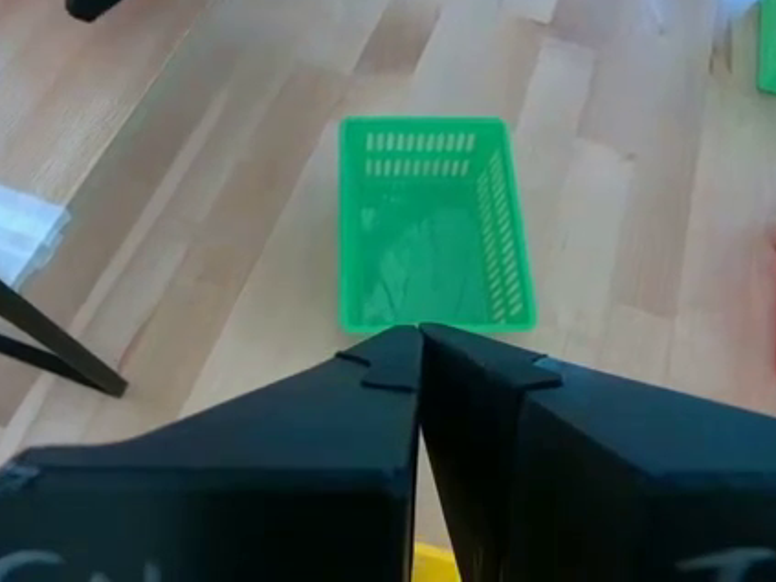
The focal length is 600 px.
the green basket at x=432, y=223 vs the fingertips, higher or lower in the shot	higher
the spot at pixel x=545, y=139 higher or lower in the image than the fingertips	higher
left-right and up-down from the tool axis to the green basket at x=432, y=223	4 centimetres to the right / 7 centimetres down
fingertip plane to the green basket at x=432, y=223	33 centimetres
